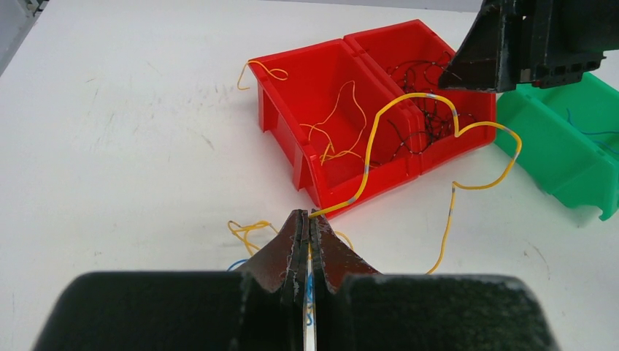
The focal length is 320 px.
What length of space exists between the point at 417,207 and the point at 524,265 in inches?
4.76

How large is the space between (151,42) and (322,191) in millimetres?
362

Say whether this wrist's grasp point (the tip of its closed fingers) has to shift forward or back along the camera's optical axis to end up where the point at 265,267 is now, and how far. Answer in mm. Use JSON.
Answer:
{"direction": "back", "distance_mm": 69}

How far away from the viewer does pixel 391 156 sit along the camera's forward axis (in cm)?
34.7

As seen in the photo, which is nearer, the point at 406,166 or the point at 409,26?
the point at 406,166

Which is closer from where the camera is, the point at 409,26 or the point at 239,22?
the point at 409,26

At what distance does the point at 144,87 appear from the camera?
0.41 m

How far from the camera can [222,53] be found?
45.7 centimetres

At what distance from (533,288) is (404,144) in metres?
0.19

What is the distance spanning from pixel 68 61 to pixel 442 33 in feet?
1.89

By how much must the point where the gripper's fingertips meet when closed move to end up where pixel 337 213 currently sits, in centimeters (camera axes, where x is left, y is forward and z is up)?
(-2.5, 15.8, -1.5)

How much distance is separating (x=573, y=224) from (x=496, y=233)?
0.328 feet

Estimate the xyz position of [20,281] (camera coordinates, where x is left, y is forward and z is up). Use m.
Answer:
(0.253, 0.270, -0.088)

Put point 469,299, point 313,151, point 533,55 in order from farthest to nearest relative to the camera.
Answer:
point 313,151, point 533,55, point 469,299

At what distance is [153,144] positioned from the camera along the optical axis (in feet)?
1.18

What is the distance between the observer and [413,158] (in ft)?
1.07

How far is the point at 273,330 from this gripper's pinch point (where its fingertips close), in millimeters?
95

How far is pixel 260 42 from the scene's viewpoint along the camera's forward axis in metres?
0.48

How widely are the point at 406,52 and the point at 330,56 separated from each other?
0.392ft

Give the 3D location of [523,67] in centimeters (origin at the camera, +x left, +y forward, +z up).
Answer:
(-15.1, 22.5, 8.0)

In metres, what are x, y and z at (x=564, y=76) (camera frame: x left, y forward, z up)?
(-0.182, 0.227, 0.074)

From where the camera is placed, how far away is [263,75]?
0.32 m

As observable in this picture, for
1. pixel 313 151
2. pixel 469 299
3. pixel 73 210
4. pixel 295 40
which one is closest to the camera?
pixel 469 299

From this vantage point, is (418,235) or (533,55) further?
(418,235)

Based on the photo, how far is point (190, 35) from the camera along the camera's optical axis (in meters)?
0.47

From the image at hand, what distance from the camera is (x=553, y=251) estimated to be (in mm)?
336

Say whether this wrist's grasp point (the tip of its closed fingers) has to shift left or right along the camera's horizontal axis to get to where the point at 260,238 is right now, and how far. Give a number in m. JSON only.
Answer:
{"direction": "left", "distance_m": 0.050}
